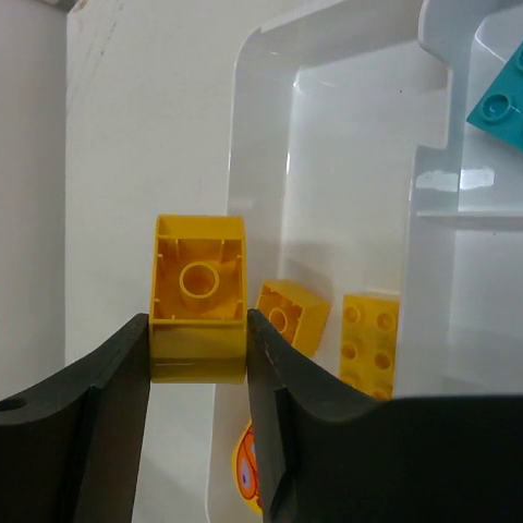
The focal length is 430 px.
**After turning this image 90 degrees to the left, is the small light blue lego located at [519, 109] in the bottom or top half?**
Top.

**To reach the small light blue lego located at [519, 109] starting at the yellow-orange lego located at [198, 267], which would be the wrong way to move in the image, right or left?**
Left.

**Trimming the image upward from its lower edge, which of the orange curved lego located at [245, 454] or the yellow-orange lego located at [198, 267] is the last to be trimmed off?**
The yellow-orange lego.

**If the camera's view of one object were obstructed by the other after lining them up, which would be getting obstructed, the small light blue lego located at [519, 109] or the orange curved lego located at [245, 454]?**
The orange curved lego.

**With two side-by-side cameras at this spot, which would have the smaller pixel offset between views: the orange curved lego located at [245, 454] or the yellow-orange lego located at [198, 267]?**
The orange curved lego.

